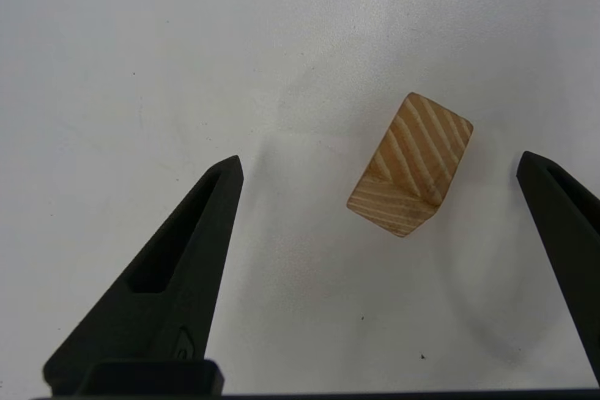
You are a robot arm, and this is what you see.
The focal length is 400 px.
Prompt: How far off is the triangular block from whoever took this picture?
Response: 12.0 cm

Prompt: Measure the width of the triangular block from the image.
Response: 2.5 cm

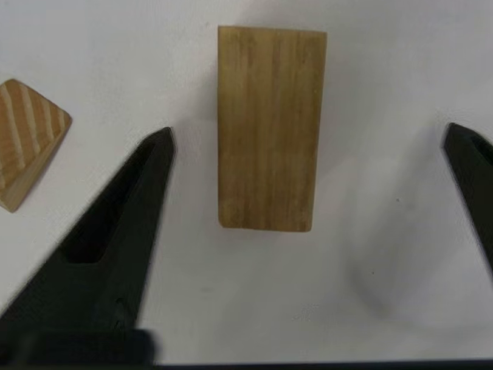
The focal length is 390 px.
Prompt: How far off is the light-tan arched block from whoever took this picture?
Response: 11.2 cm

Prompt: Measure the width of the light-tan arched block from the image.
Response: 2.9 cm

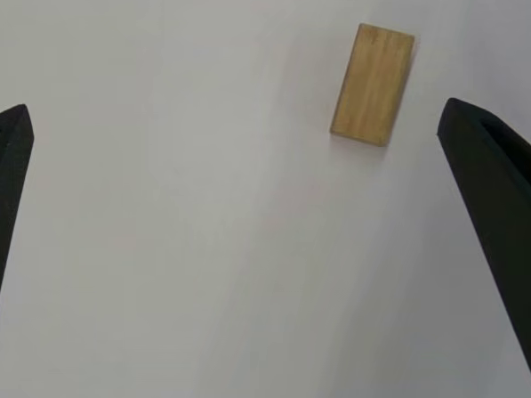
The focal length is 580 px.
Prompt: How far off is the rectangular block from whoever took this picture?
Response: 29.4 cm

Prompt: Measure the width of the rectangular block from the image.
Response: 3.0 cm

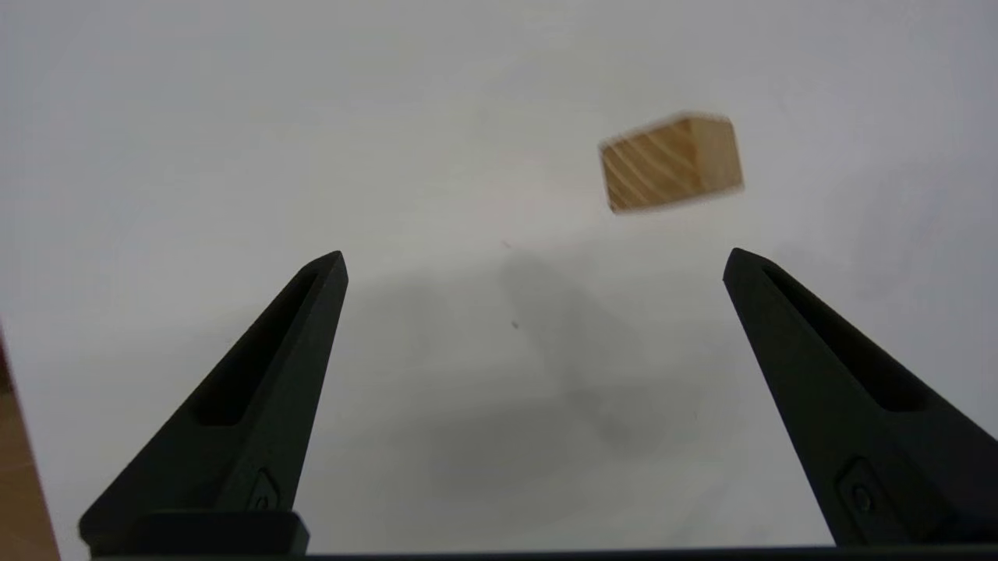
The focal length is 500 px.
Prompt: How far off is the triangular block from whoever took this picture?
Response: 16.4 cm

